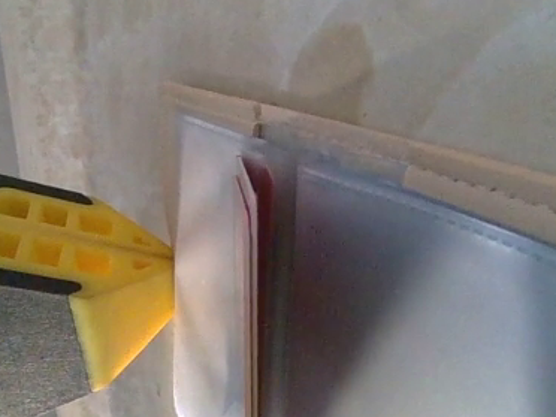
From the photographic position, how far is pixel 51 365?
0.149 metres

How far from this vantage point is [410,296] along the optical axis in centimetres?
9.1

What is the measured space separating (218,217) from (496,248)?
7.7 cm

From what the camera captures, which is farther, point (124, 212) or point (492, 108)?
point (124, 212)

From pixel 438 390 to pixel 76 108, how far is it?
253 millimetres

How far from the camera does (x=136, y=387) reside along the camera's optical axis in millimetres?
262

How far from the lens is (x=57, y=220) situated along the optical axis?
6.79 inches

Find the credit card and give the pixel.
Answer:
[247, 322]

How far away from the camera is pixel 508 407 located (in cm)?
7.7

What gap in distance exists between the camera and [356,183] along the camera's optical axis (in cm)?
10.1

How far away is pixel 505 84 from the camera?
75mm

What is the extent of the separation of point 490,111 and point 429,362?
3.8 cm

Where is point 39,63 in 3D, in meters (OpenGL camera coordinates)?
(-0.153, 0.093, -0.375)

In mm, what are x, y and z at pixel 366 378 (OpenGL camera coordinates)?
(16, -30, -102)

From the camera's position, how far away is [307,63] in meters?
0.113

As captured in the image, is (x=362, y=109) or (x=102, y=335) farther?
(x=102, y=335)

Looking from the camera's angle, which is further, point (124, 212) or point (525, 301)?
point (124, 212)
